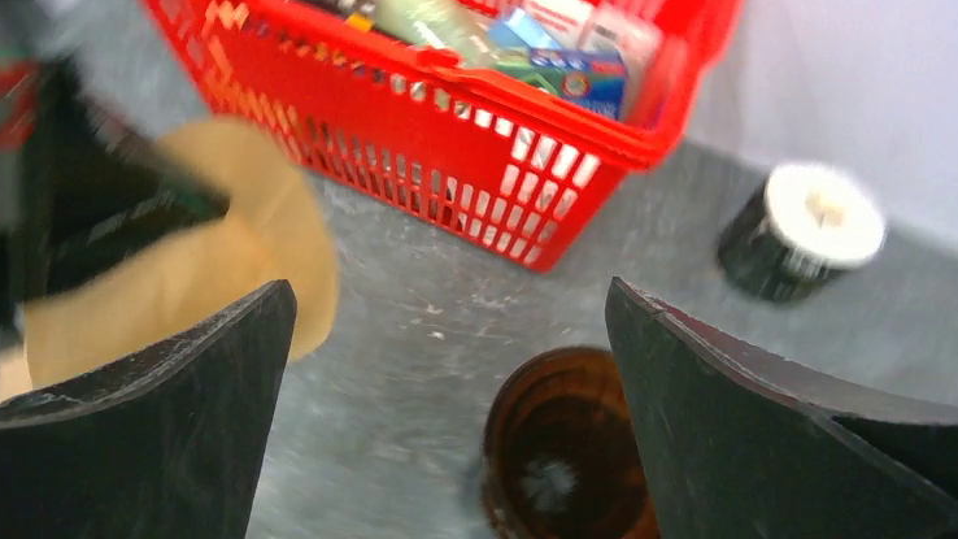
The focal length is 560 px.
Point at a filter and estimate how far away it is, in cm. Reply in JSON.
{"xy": [804, 234], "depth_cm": 46.3}
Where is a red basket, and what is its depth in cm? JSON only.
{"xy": [440, 137], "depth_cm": 41.5}
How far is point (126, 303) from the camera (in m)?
0.202
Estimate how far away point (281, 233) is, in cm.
22.4
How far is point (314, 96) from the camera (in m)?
0.447
